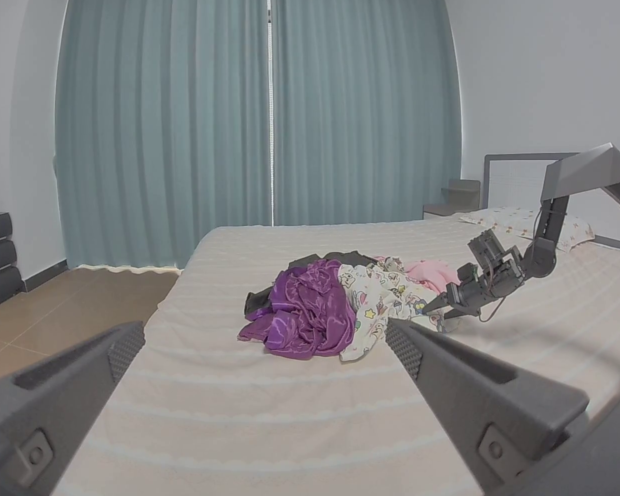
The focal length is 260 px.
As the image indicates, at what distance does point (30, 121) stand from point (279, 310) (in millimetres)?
2036

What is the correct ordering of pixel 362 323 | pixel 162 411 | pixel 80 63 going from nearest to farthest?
1. pixel 162 411
2. pixel 362 323
3. pixel 80 63

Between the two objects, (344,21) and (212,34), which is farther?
(344,21)

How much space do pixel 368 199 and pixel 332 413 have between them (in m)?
1.742

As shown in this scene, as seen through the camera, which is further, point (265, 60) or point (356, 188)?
point (356, 188)

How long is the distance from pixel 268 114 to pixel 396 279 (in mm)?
1430

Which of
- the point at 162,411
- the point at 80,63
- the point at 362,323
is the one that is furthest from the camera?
the point at 80,63

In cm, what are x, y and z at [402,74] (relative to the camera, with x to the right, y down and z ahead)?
(78.4, -130.9, 171.7)

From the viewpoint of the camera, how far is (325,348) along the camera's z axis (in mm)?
485

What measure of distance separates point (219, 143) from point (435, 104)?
1.765m

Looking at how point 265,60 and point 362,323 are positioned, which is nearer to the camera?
point 362,323

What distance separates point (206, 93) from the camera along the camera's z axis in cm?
145.0

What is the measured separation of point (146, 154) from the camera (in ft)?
4.873

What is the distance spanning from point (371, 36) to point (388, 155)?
3.099ft

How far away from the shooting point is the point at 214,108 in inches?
58.94

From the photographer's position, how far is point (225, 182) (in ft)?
5.457

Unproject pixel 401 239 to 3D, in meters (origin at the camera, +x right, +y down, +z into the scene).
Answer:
(0.449, -0.031, 1.274)

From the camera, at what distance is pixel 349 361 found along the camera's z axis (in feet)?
1.538

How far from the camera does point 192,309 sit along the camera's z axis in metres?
0.601

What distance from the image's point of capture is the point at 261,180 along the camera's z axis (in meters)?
1.710

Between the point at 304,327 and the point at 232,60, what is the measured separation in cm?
175.8

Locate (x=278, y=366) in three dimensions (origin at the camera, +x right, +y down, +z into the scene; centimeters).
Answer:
(-5.0, 21.1, 45.0)

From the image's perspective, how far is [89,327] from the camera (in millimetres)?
1010
